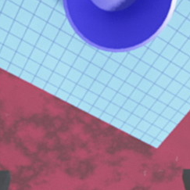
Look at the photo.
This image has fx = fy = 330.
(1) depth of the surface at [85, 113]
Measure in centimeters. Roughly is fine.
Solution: 42
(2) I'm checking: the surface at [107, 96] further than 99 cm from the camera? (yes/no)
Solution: no
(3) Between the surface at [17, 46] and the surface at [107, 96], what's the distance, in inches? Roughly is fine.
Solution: 5
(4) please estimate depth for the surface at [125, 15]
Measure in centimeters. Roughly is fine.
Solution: 34
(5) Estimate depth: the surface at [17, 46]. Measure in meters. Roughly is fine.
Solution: 0.38
